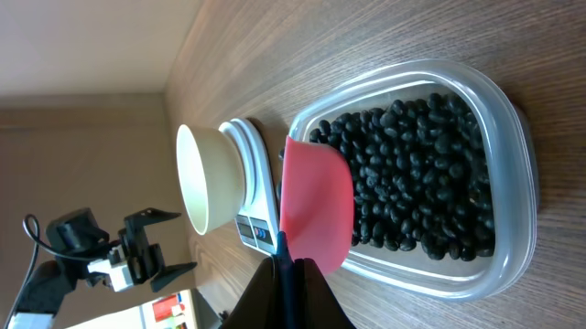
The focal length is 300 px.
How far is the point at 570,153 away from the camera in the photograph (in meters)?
0.149

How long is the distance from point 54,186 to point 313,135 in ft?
3.565

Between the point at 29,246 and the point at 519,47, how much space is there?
1.274 m

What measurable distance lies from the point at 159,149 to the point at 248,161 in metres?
0.825

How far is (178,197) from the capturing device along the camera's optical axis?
114.5 cm

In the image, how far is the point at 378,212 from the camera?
193 mm

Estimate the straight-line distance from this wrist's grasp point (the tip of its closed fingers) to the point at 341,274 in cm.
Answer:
25.9

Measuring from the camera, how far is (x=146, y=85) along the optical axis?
3.342ft

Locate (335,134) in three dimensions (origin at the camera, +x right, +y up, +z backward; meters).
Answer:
(0.033, 0.021, -0.218)

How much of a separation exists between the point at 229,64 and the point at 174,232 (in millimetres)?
825

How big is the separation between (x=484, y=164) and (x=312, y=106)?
10.9 centimetres

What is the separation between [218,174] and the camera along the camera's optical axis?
15.24 inches

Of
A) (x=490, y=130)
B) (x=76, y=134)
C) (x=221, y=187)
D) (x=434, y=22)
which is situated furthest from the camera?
(x=76, y=134)

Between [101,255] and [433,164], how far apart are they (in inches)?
21.66

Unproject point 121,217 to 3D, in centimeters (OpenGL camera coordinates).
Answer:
(-60.1, -18.9, -105.1)

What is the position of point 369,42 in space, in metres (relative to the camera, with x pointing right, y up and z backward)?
(0.066, 0.102, -0.247)

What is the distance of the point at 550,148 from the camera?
0.156 metres

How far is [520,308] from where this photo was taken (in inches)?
7.10

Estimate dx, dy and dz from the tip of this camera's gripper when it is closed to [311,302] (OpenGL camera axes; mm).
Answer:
(5, 5, 30)

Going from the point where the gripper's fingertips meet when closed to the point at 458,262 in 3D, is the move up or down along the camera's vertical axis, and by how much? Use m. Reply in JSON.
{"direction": "down", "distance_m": 0.019}

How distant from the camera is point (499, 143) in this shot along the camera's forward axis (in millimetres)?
111

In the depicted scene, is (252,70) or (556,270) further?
(252,70)

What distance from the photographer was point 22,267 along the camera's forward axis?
929 mm

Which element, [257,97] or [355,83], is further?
[257,97]

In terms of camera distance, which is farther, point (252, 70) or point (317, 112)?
point (252, 70)

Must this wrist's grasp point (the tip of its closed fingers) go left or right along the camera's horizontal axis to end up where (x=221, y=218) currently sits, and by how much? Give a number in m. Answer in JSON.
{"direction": "left", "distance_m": 0.095}

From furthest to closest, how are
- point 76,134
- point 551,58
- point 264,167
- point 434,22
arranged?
point 76,134, point 264,167, point 434,22, point 551,58
